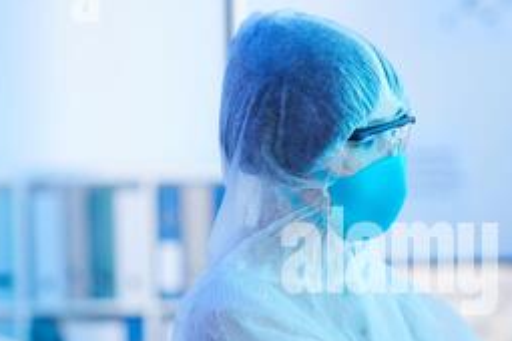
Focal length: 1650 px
The blue face mask is at a depth of 5.7 ft.
